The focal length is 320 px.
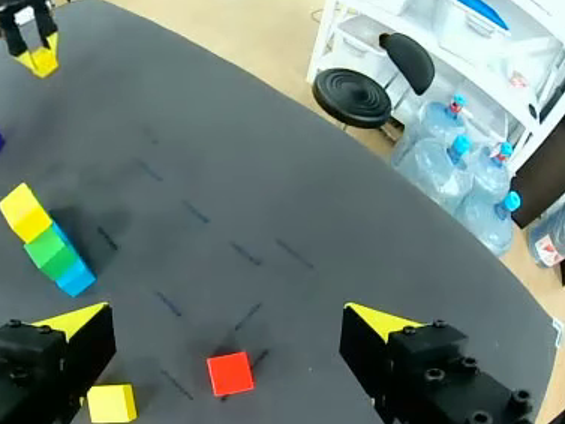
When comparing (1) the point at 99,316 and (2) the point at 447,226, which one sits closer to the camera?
(1) the point at 99,316

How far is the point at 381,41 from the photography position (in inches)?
45.22

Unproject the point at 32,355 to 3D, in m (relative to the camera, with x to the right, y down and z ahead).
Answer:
(-0.056, 0.035, 0.050)

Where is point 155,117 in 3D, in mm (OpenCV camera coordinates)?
(-157, -119, 361)

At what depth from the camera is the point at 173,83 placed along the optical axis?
15.75 inches

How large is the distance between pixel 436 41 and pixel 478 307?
1.19 metres

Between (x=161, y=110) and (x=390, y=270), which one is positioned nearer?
(x=390, y=270)

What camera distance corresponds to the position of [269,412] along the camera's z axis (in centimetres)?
22.7

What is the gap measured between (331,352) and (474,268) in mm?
217

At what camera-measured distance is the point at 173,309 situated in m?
0.26

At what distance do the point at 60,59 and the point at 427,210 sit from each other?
24.11 inches

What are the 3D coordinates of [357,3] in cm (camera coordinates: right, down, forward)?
(36.6, -91.0, 115.9)

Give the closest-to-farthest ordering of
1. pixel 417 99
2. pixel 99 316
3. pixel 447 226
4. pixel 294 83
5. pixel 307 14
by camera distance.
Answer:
pixel 99 316 < pixel 447 226 < pixel 417 99 < pixel 294 83 < pixel 307 14

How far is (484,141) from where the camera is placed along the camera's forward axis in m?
1.14

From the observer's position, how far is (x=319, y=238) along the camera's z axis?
0.32 metres

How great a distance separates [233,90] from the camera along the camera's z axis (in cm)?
41.1

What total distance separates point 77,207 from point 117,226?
5.5 cm

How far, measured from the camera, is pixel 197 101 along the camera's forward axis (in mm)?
389

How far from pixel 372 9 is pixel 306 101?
603 millimetres

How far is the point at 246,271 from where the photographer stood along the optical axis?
287 millimetres

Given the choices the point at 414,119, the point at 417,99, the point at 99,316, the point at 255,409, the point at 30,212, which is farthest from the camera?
the point at 417,99

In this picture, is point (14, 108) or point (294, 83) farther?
point (294, 83)

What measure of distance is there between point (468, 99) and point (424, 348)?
5.219 ft
